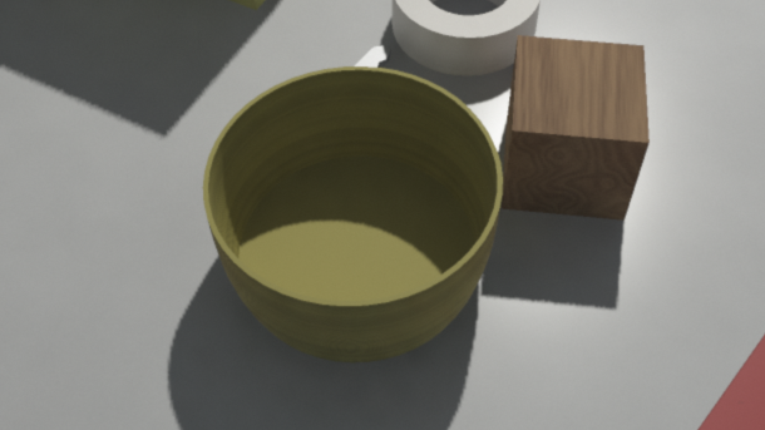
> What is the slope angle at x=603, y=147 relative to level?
about 90 deg
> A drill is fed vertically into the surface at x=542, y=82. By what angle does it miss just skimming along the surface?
about 90 deg
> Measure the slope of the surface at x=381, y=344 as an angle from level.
about 83 deg
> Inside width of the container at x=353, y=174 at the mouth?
about 7.9 centimetres
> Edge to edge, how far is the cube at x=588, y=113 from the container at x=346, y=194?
about 0.7 centimetres
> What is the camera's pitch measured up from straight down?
about 35 deg
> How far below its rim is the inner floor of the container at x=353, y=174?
about 3.7 centimetres
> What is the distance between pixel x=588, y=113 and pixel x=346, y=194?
about 8.0 centimetres
